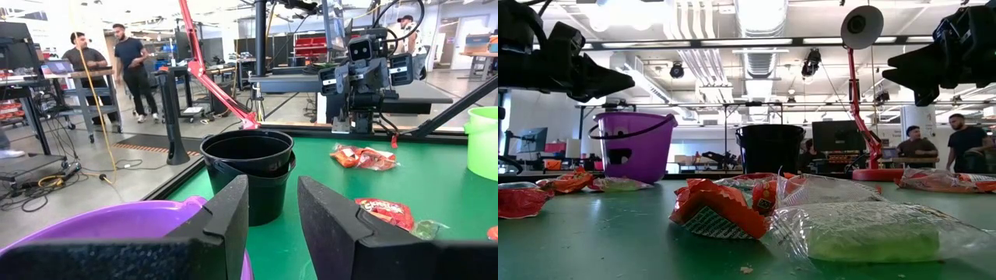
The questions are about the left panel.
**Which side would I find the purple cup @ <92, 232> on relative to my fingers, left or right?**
left

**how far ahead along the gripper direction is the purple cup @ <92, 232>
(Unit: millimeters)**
60 millimeters

